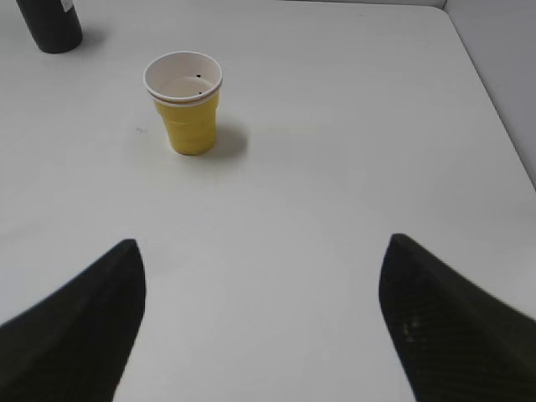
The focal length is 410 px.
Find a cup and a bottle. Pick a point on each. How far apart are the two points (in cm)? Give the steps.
Cup: pixel (182, 81), depth ≈ 40.7 cm
Bottle: pixel (53, 23), depth ≈ 48.3 cm
Offset across the image ≈ 18.8 cm
Depth offset = 48.3 − 40.7 = 7.6 cm
Total distance = √(offset across the image² + depth offset²) = √(18.8² + 7.6²) = 20.3 cm
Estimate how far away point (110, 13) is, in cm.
57.2
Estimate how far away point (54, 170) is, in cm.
40.4
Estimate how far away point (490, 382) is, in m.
0.07
